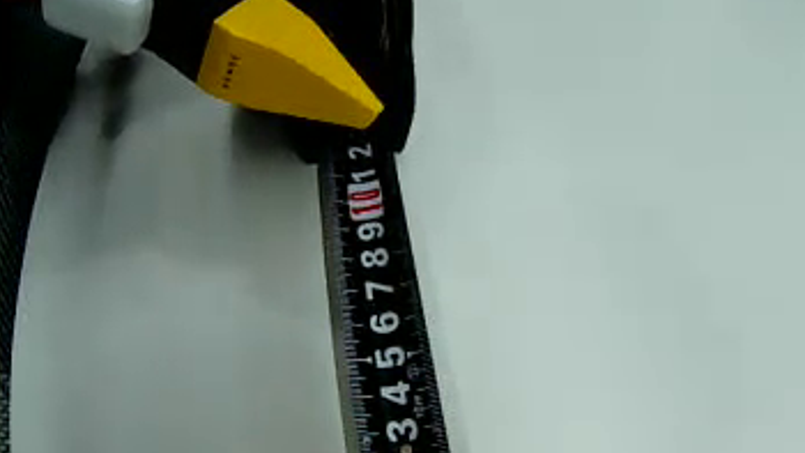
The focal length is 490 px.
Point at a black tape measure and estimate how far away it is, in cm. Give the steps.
Position in the image: (382, 350)
Endpoints: (337, 357), (425, 340)
Apparent size = √((425 - 337)² + (357 - 340)²) = 90 px
True size ≈ 2.3 cm
Distance from the camera = focal length × true size / apparent size = 490 × 2.3 / 90 = 12.5 cm
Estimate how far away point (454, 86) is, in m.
0.180
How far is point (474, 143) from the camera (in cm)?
17.0
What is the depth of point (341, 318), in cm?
12.6
